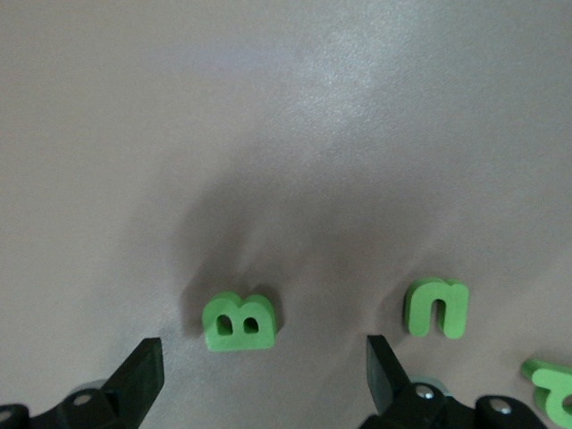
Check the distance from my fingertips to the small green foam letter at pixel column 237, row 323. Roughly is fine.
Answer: 2 centimetres
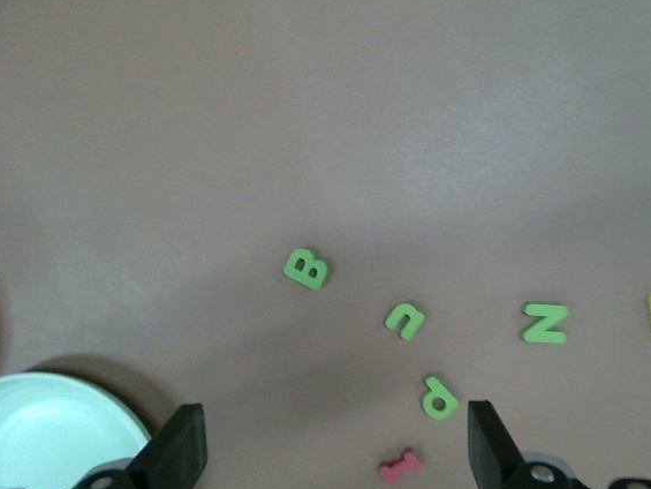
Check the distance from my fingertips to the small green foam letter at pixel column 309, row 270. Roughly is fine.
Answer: 19 centimetres
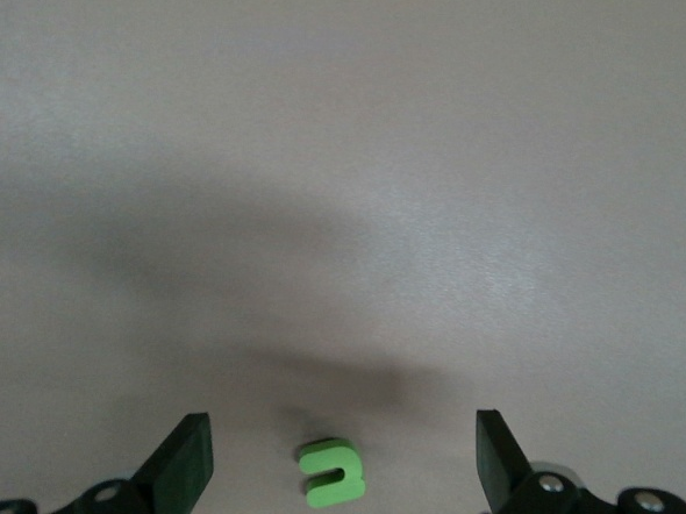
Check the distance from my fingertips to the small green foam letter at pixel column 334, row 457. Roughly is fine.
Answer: 3 centimetres
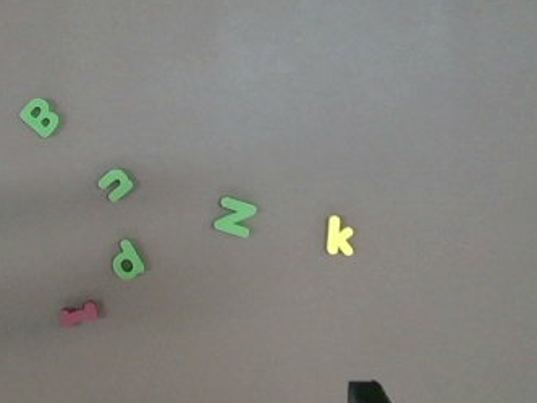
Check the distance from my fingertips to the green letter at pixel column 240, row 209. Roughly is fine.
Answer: 38 centimetres
